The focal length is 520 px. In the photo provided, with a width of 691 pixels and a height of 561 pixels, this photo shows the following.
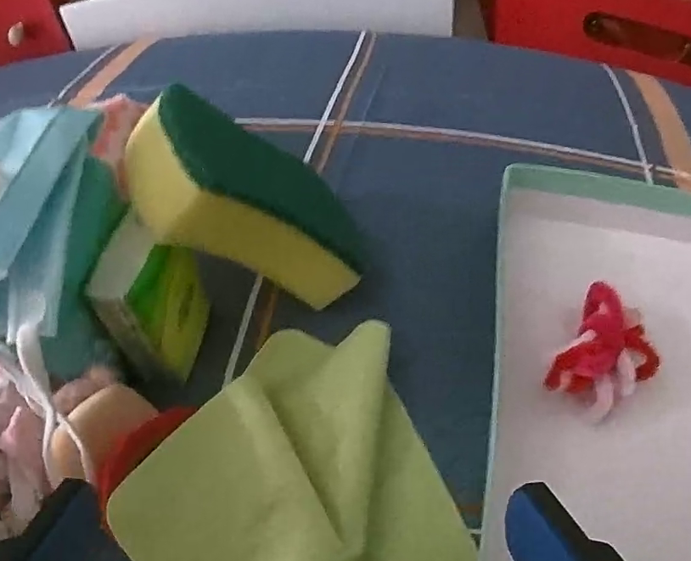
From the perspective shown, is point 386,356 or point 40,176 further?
point 386,356

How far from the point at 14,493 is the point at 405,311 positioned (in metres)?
0.17

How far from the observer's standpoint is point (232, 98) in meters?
0.34

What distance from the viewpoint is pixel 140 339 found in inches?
6.87

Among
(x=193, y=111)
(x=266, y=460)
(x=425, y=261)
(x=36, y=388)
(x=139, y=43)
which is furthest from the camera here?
(x=139, y=43)

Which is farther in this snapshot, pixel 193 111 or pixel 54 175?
pixel 193 111

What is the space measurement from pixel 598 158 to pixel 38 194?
0.28 metres

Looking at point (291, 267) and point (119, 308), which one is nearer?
point (119, 308)

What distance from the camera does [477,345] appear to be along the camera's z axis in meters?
0.21

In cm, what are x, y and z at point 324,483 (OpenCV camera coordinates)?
(-0.6, 6.5, 15.9)

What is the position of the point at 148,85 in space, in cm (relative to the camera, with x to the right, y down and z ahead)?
(-14.7, -15.4, 36.3)

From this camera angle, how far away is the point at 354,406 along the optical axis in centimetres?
17.5

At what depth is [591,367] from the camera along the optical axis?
166mm

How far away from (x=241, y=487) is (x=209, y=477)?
11 millimetres

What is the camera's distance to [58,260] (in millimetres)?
129

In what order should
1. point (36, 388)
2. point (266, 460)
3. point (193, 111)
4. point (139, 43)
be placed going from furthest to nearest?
point (139, 43) → point (193, 111) → point (266, 460) → point (36, 388)

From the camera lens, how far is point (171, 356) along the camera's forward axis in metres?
0.19

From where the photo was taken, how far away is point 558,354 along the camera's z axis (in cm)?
17.3

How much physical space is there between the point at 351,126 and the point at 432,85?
0.07m

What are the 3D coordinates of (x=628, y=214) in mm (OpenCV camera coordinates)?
(140, -35, 231)

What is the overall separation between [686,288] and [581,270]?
0.06 metres

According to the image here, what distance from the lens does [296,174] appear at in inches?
8.42

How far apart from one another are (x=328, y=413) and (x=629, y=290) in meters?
0.15
